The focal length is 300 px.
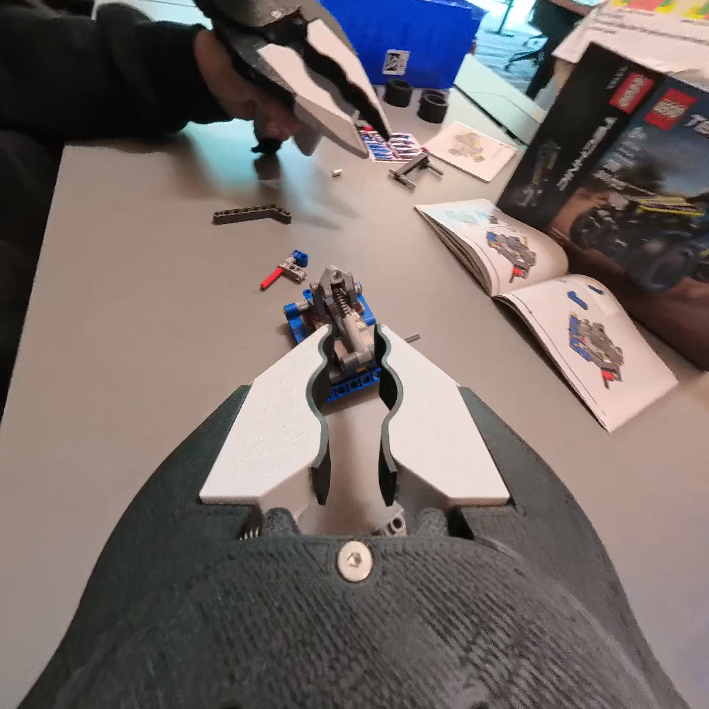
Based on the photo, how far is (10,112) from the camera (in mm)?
250

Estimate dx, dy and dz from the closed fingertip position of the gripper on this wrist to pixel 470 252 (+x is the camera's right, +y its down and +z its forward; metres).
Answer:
(0.107, -0.080, 0.123)

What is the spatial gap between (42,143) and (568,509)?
450 mm

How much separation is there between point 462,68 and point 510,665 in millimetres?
921

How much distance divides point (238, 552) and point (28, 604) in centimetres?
14.8

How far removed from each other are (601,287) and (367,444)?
0.266 m

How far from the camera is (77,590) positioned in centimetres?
12.5

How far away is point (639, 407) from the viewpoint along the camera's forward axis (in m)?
0.228

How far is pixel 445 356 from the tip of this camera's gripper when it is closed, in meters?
0.100

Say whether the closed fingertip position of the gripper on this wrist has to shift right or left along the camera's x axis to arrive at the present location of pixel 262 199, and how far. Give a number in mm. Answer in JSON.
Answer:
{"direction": "left", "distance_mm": 88}

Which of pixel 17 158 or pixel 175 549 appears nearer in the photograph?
pixel 175 549

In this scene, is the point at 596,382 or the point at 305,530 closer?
the point at 305,530

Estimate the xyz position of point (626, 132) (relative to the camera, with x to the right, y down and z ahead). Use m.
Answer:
(0.217, -0.177, 0.237)

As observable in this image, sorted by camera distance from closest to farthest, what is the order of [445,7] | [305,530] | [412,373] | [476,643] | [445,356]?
1. [476,643]
2. [412,373]
3. [305,530]
4. [445,356]
5. [445,7]

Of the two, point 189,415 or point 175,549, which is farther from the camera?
point 189,415

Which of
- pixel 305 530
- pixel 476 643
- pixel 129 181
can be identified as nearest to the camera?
pixel 476 643

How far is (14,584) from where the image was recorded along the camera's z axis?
0.122 metres

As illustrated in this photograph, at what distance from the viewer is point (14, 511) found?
13.4 centimetres

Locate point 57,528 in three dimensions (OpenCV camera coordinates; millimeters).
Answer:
(-134, 79, 134)

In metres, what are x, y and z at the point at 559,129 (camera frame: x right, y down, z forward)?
(0.187, -0.205, 0.271)

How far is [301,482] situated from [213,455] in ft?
0.073

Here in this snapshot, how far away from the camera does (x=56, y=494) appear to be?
0.460 feet

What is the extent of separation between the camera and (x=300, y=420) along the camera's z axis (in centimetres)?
8.2

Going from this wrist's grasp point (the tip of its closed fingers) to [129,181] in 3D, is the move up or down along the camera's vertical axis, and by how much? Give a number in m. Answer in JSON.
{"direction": "up", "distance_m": 0.140}

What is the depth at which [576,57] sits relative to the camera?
356mm

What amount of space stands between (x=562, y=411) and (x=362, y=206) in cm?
25.8

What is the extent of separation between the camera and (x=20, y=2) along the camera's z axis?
252 millimetres
